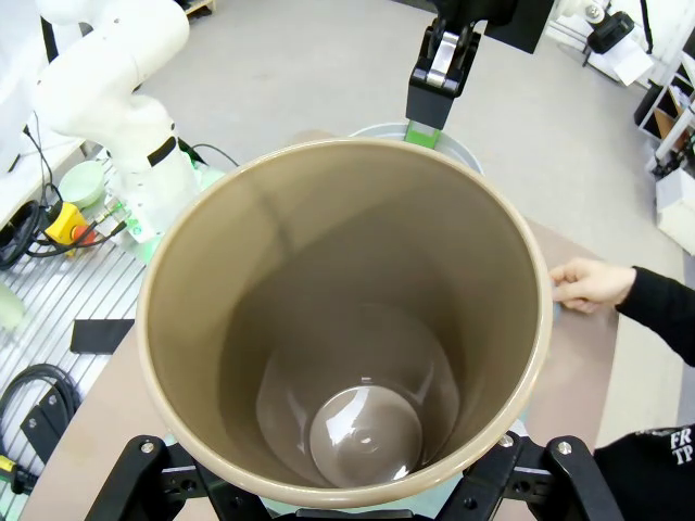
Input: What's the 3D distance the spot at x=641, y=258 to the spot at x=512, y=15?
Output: My estimate is 2.021 m.
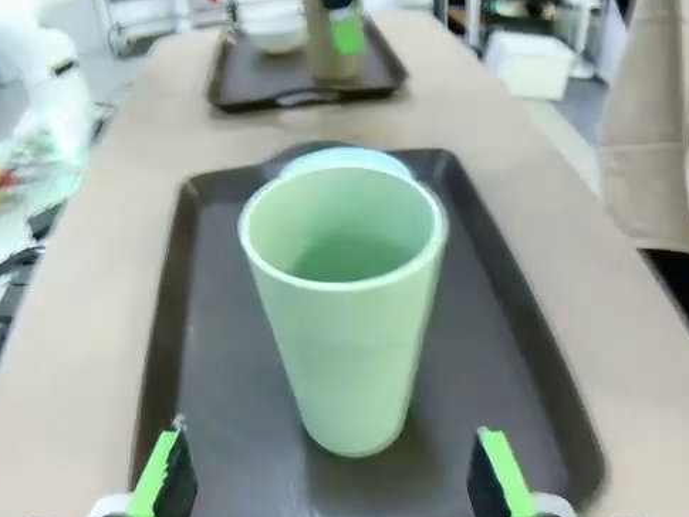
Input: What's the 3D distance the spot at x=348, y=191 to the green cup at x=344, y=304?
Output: My estimate is 0.085 m.
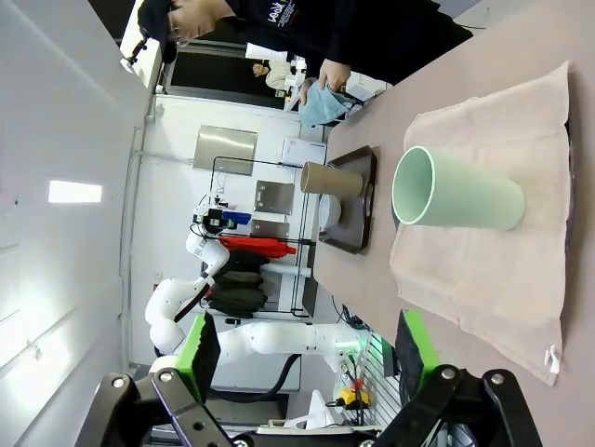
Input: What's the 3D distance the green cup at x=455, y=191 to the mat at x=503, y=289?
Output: My estimate is 0.163 m.
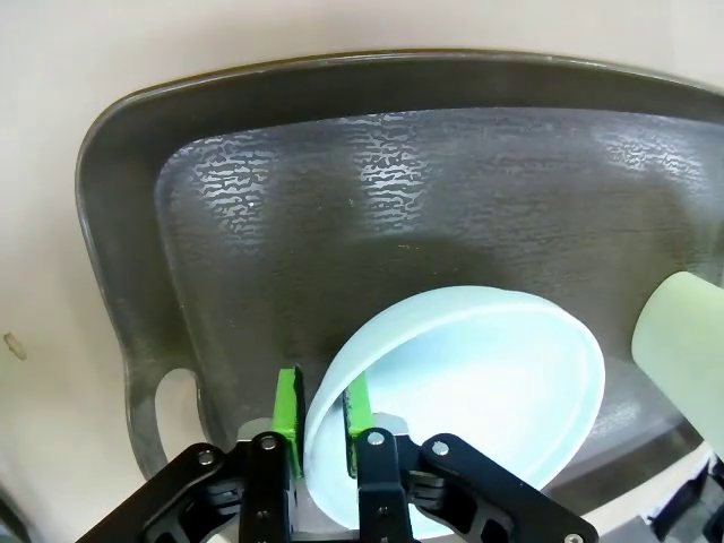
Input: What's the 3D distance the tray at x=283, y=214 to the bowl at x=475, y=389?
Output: My estimate is 0.114 m.
